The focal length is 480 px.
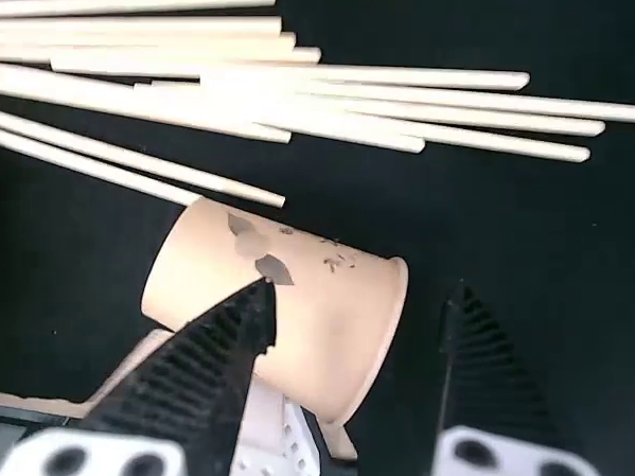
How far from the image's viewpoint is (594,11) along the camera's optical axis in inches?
7.63

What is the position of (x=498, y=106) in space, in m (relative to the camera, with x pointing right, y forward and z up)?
(0.075, 0.202, 0.055)

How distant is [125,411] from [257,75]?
0.480 ft

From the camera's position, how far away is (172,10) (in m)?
0.188

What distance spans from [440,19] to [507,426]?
0.537 feet

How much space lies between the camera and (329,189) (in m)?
0.213

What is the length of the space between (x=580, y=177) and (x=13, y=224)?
0.251 m

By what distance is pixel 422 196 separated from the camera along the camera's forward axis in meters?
0.215

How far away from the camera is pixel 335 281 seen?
0.172 metres

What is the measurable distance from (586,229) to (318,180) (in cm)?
12.3

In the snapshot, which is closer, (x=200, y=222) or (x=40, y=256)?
(x=200, y=222)

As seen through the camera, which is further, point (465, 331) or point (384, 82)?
point (384, 82)

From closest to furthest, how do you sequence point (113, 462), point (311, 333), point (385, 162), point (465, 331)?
point (113, 462), point (465, 331), point (311, 333), point (385, 162)

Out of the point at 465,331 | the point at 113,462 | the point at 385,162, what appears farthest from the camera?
the point at 385,162

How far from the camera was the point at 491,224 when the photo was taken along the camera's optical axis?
0.721ft

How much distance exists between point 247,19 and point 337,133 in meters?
0.057

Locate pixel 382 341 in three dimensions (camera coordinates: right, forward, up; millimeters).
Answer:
(22, 166, -35)

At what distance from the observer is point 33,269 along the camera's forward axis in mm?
218

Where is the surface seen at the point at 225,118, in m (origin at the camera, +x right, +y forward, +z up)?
(-0.039, 0.199, 0.050)

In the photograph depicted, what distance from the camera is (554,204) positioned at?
0.713 feet

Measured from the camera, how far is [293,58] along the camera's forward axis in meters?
0.193

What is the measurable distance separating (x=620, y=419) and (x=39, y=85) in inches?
12.42

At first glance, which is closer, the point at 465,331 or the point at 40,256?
the point at 465,331
